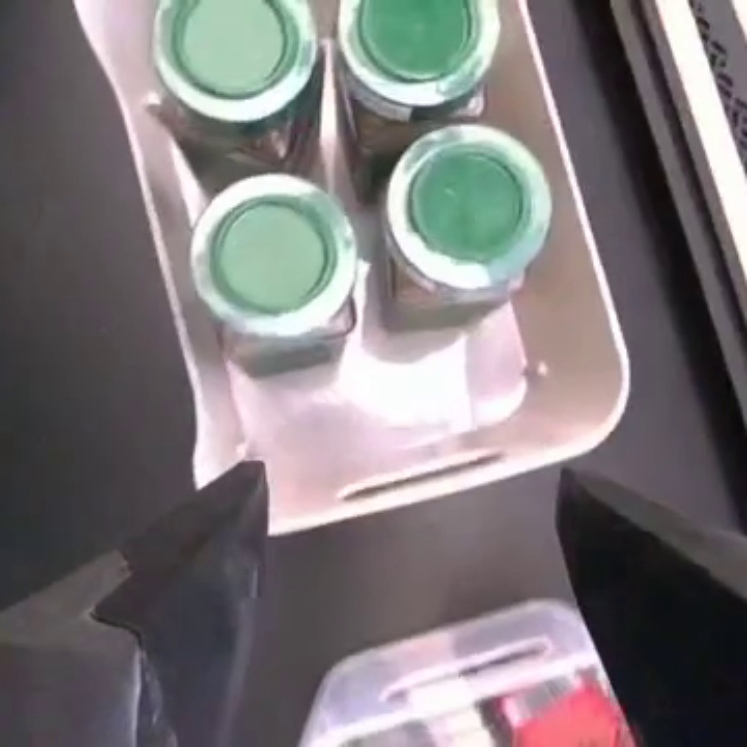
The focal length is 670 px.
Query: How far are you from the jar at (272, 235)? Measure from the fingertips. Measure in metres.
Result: 0.099
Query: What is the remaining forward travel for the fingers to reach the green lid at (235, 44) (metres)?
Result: 0.107
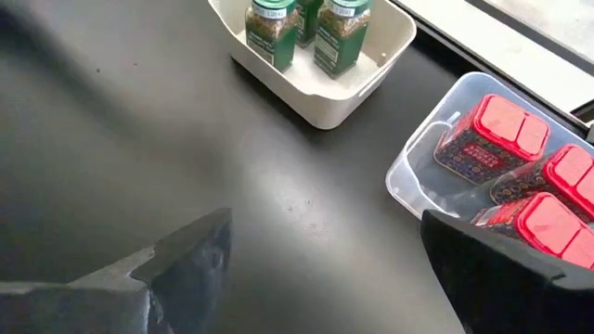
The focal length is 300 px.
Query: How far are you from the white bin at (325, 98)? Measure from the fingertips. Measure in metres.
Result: 0.194
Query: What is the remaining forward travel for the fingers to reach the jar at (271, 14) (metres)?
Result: 0.220
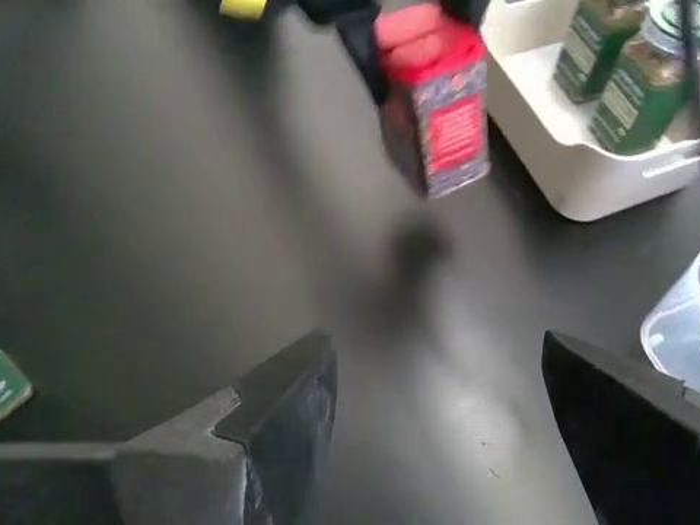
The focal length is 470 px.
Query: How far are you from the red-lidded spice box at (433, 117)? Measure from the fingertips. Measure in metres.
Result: 0.159
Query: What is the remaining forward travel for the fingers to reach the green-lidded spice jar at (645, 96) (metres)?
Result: 0.244
